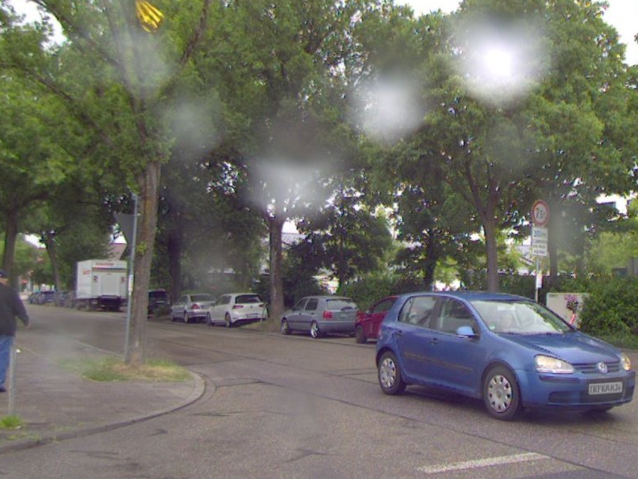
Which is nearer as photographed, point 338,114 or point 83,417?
point 83,417

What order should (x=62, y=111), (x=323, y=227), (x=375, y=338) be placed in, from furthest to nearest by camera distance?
(x=323, y=227), (x=62, y=111), (x=375, y=338)

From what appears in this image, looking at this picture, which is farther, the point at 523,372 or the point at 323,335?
the point at 323,335

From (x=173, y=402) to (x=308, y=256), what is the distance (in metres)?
27.9

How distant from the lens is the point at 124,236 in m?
16.0

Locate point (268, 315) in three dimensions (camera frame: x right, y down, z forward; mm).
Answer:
(-2011, 2948, 32122)

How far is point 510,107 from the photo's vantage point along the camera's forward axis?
53.5ft

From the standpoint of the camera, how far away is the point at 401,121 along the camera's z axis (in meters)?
18.1

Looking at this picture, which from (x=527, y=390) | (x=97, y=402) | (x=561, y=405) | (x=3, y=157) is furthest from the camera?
(x=3, y=157)

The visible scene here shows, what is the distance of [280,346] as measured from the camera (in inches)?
751

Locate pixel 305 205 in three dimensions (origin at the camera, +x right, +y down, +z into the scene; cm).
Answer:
(-61, -155, 3868)

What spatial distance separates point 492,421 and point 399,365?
2652mm

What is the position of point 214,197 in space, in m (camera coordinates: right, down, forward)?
(-5.78, -2.24, 44.99)

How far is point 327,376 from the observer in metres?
13.0

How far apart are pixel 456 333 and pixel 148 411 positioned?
3.95 m

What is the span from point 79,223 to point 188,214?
3405 centimetres

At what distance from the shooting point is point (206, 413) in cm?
952

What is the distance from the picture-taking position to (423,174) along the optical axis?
19.1 meters

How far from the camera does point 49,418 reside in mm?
8839

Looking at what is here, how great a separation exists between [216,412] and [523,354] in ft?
12.0

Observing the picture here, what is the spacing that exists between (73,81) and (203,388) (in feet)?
24.8

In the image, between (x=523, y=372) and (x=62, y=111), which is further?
(x=62, y=111)

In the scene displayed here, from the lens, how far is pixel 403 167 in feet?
60.5
